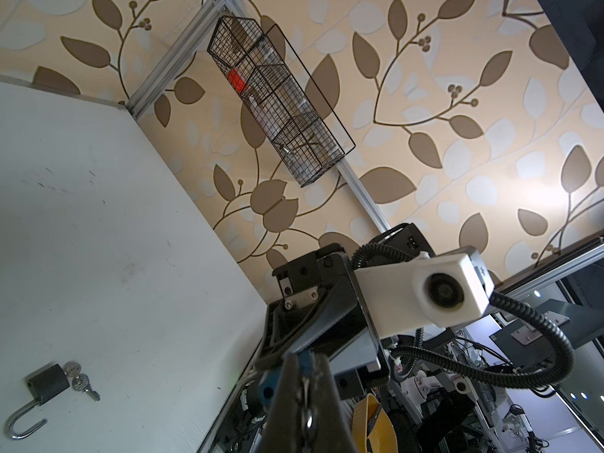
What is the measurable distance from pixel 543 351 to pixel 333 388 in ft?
2.357

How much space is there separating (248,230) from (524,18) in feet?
2.758

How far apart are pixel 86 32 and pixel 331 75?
54.2 centimetres

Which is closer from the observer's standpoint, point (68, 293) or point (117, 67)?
point (68, 293)

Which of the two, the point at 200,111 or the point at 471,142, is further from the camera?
the point at 200,111

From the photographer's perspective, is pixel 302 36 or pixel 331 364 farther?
pixel 302 36

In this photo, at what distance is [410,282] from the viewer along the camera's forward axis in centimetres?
16.7

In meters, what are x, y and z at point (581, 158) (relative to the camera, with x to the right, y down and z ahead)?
(0.655, -0.149, 0.571)

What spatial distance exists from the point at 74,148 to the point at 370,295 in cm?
64.9

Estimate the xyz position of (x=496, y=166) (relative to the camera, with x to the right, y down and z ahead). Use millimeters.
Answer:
(484, -140, 614)

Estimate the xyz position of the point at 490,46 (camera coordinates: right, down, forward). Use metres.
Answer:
(0.437, -0.388, 0.571)

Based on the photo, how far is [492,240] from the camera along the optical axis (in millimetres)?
649

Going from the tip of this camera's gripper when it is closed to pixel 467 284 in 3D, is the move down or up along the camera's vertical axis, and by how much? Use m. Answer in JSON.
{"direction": "up", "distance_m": 0.021}

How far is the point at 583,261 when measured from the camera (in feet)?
1.929

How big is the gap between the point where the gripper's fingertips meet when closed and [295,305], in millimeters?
91

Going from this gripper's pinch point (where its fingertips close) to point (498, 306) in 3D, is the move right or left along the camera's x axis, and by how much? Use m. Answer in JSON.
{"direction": "right", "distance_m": 0.115}

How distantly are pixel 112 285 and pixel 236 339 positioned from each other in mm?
276

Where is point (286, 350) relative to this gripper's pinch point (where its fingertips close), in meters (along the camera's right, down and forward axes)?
(-0.009, 0.006, 0.030)

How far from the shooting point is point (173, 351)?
0.463 meters

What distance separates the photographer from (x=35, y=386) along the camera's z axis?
302mm

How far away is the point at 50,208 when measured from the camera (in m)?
0.430

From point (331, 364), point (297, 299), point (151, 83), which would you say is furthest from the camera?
point (151, 83)

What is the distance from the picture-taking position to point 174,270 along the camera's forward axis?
560mm

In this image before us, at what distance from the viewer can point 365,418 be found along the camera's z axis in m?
0.731

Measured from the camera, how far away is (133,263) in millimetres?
494

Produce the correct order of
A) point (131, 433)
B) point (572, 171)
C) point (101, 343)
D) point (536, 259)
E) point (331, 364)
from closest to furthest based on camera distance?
point (331, 364), point (131, 433), point (101, 343), point (572, 171), point (536, 259)

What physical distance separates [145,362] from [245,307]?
0.282m
